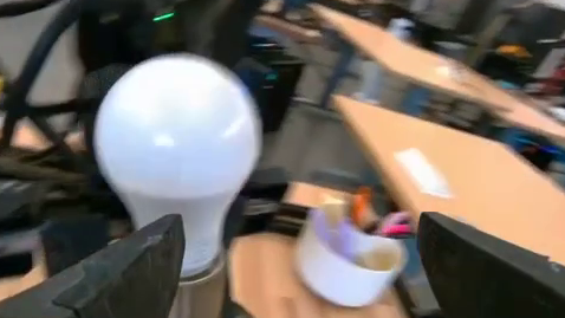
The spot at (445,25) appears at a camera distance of 3.61 meters.
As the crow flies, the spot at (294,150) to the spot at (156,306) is 2.67 meters.
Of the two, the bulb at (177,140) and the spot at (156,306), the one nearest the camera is the spot at (156,306).
